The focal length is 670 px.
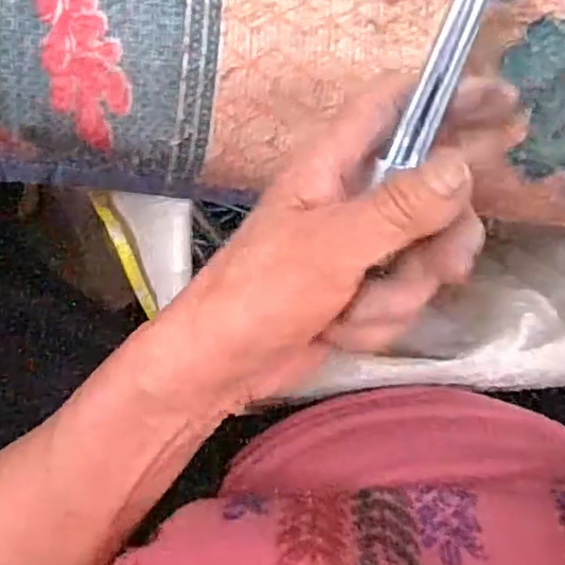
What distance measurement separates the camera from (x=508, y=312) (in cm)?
44.3

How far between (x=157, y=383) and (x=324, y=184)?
0.092 metres

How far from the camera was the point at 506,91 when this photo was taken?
245mm

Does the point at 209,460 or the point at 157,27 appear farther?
the point at 209,460

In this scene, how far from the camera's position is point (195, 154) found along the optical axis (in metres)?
0.275

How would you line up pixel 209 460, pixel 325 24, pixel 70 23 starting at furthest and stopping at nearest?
pixel 209 460, pixel 325 24, pixel 70 23

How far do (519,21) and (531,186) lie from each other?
0.073m

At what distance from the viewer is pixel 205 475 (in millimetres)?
348

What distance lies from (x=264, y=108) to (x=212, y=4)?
0.151ft

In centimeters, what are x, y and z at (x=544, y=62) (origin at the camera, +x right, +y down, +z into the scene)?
(10.4, -9.0, 27.8)

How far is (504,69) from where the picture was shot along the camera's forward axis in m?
0.272

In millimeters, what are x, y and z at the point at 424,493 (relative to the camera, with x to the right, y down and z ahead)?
(56, 85, 310)

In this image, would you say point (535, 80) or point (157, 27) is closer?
point (157, 27)

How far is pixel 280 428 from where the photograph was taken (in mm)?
369

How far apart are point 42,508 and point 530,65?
261mm

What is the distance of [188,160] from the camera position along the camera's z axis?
0.913 feet

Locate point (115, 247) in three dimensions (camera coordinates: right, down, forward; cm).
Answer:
(-10.4, -2.2, 40.5)

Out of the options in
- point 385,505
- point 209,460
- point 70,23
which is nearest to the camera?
point 70,23

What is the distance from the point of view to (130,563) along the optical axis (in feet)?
0.902

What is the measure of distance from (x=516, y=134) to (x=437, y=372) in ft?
0.529

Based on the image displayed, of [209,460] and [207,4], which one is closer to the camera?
[207,4]

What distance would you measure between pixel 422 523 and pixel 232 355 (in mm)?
110

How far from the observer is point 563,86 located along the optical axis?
28.2 centimetres
